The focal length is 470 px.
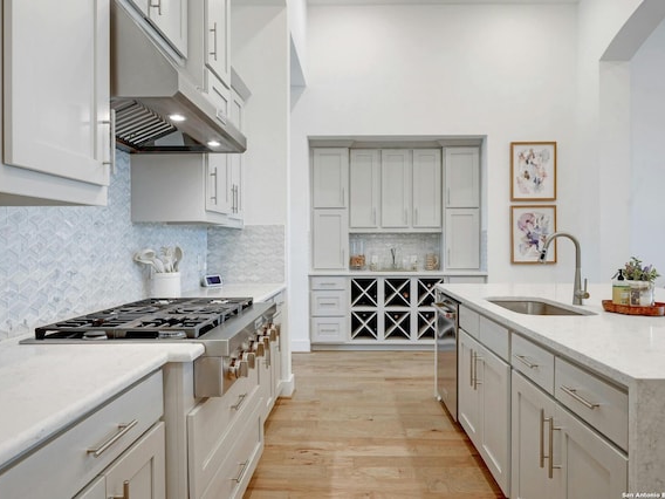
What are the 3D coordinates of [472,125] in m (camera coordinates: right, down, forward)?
(1.55, -1.37, 5.18)

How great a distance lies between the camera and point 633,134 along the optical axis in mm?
5276

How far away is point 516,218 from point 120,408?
4816mm

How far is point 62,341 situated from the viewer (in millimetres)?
1533

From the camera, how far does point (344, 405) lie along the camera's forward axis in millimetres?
3436

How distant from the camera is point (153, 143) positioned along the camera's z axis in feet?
8.20

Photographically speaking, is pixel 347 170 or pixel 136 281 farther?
pixel 347 170

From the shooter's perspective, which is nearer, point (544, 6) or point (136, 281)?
point (136, 281)

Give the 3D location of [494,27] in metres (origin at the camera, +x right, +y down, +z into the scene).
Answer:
(1.81, -2.48, 5.21)

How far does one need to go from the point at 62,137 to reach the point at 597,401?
5.10 feet

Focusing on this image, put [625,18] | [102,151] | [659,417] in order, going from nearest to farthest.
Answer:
[659,417]
[102,151]
[625,18]

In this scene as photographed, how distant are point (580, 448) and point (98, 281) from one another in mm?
2011

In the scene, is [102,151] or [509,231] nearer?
[102,151]

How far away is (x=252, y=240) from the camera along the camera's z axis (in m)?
3.69

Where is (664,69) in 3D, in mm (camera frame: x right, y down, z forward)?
(3761, -2035, 5215)

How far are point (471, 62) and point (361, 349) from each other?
3445mm

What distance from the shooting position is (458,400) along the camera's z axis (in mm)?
2919

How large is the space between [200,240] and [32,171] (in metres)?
2.47

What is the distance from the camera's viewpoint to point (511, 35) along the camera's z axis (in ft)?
17.0

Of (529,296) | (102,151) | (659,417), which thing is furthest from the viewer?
(529,296)

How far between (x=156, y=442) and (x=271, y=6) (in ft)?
11.0

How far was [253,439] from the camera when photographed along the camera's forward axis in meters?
2.24

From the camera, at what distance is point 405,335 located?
5.28m
